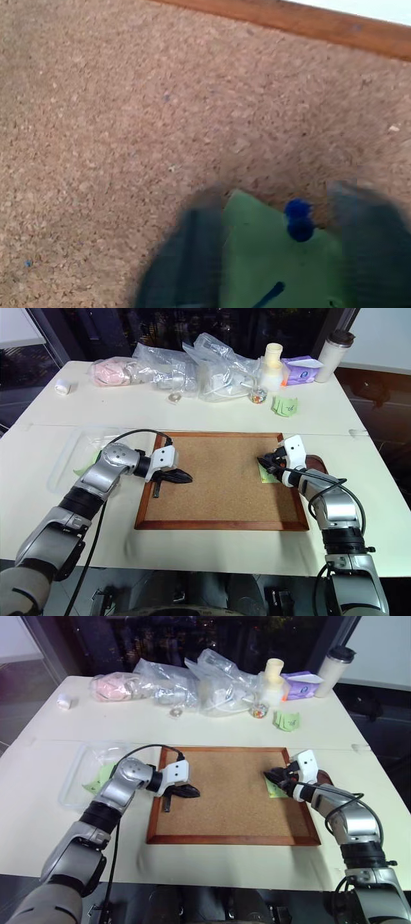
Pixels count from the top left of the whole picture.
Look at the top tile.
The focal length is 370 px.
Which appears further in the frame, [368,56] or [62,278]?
[368,56]

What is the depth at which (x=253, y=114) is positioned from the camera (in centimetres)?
13.7

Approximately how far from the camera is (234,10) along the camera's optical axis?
6.53 inches

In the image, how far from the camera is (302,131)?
0.129m

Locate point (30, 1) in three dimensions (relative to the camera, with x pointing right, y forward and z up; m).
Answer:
(-0.087, 0.198, 0.076)

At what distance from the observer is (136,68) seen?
0.159 meters

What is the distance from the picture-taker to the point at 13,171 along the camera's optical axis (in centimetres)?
14.1

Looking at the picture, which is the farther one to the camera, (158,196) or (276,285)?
(158,196)

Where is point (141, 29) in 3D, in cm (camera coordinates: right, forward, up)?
(-2.8, 17.2, 5.5)

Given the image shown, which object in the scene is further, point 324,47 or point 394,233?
point 324,47

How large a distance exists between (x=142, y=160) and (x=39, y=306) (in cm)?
5.6

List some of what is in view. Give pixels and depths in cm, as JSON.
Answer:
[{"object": "blue pushpin", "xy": [298, 219], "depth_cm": 10.5}]

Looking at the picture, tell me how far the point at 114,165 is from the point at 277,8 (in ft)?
0.304

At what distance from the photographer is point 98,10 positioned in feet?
0.606

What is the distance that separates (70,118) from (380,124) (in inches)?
4.55

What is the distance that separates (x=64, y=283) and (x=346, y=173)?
9.5 cm

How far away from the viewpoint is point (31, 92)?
162 millimetres

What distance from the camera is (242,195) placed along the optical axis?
118mm
